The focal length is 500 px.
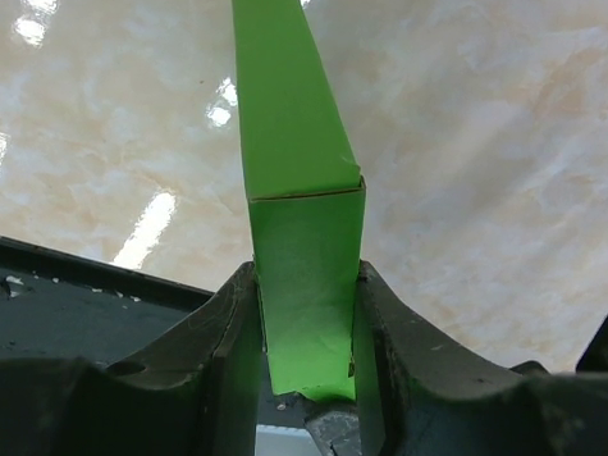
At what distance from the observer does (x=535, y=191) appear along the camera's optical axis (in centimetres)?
31.0

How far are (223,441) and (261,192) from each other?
4.9cm

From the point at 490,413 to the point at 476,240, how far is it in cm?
30.9

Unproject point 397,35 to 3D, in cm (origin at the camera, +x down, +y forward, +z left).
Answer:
(-8.6, 21.8, -4.2)

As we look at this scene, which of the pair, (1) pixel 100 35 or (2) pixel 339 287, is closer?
(2) pixel 339 287

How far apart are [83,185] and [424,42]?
175 millimetres

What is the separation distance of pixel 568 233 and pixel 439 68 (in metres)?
0.183

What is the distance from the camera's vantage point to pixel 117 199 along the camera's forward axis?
0.823 feet

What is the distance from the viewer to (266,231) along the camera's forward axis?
110mm

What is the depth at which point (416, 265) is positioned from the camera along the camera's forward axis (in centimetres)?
33.7

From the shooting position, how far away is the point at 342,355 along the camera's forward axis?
0.149 m

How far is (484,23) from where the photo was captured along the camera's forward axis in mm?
222

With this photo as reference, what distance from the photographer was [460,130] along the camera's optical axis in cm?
26.3

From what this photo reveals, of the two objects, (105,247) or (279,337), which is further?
(105,247)

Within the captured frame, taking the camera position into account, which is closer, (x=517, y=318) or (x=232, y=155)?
(x=232, y=155)

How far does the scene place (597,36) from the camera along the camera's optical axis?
0.239 metres

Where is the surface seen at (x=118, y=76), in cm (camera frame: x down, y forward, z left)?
(-6.4, 20.7, 7.8)

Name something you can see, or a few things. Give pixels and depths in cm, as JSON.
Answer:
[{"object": "paper box", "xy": [284, 113], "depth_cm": 12.2}]
